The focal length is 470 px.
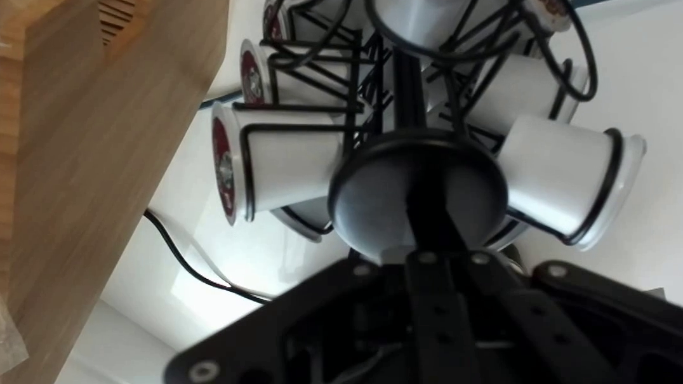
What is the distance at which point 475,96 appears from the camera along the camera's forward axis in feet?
0.671

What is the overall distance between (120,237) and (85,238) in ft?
0.188

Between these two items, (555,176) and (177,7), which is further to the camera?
(177,7)

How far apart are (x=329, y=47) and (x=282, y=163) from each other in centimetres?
7.2

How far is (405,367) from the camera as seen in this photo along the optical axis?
0.292ft

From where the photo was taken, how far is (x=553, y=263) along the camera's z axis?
0.121 m

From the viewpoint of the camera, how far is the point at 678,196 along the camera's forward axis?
0.590m

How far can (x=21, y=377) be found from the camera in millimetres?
207

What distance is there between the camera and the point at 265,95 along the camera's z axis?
214mm

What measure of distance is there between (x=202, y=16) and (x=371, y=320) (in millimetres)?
338

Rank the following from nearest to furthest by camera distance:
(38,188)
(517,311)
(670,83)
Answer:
1. (517,311)
2. (38,188)
3. (670,83)

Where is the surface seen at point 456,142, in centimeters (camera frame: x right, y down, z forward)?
(3.9, -1.7, 16.0)

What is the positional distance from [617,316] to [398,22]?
138 mm

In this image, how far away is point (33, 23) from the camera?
0.521ft

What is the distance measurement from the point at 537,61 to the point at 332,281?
6.43 inches

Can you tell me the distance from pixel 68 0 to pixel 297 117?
0.097 m

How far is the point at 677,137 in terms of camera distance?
21.00 inches

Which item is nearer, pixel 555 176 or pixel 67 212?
pixel 555 176

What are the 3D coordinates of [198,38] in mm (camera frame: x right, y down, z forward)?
(-118, -127, 385)

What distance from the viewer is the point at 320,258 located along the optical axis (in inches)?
28.32

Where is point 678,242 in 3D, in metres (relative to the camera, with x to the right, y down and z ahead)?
(0.465, 0.069, 0.644)

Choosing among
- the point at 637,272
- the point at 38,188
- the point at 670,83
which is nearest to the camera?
the point at 38,188

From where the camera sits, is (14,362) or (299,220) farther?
(299,220)
